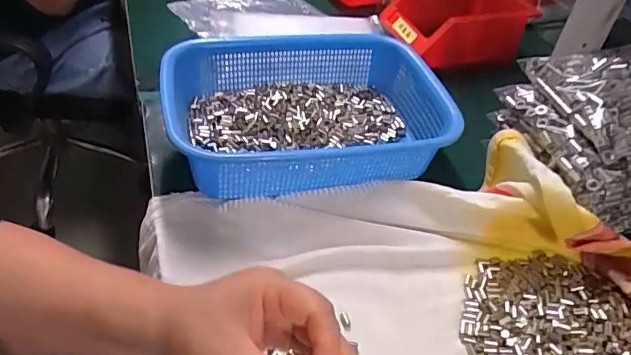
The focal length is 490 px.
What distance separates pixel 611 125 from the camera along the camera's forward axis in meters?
0.408

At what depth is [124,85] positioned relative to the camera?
111.8cm

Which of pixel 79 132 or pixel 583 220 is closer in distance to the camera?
pixel 583 220

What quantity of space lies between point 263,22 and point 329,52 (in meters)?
0.197

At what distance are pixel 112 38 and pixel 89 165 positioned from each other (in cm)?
49.6

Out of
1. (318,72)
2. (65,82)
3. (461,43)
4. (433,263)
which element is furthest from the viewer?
(65,82)

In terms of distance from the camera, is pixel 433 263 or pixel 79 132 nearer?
pixel 433 263

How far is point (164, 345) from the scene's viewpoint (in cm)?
26.9

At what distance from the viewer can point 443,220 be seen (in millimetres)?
450

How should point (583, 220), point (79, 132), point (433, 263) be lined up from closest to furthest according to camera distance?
point (583, 220) → point (433, 263) → point (79, 132)

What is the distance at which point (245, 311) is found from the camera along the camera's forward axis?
260mm

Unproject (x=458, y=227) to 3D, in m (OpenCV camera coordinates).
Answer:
(0.133, 0.047, 0.451)

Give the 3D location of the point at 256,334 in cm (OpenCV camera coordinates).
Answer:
(-3.2, 8.6, 26.6)

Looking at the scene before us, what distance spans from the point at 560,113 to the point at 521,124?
45 millimetres

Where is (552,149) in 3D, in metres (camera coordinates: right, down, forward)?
(0.216, -0.026, 0.443)

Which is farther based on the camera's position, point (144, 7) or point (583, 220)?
point (144, 7)

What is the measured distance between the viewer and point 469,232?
0.453 m

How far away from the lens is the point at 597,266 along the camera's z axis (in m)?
0.451

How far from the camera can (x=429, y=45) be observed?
64.9cm

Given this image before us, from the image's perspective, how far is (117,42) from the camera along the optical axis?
107.5cm

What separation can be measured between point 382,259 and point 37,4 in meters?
0.823

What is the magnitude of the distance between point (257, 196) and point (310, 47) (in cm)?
21.7

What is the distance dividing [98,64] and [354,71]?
2.212 feet
